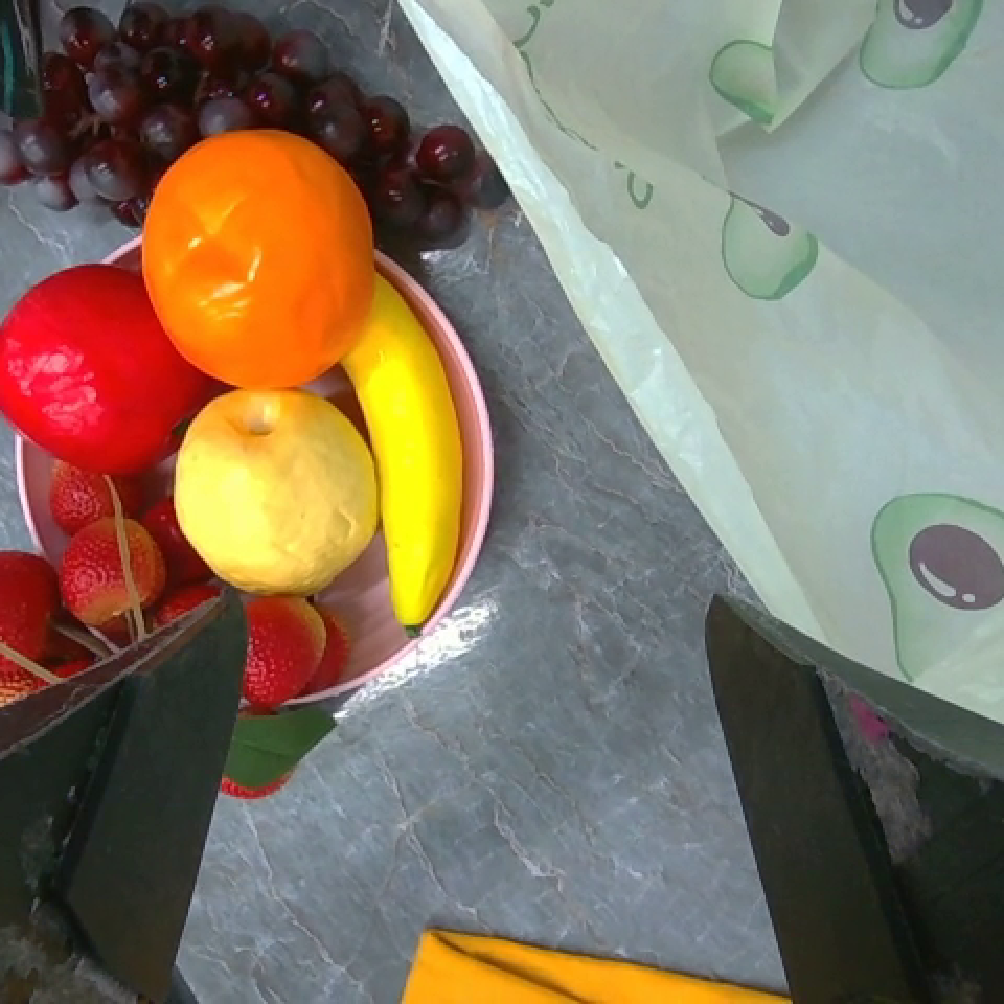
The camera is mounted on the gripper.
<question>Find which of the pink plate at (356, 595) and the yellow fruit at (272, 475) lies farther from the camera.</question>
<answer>pink plate</answer>
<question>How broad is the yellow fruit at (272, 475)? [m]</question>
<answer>0.071</answer>
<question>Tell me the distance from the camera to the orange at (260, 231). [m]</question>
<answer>0.248</answer>
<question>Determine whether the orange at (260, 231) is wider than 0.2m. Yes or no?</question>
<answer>no</answer>
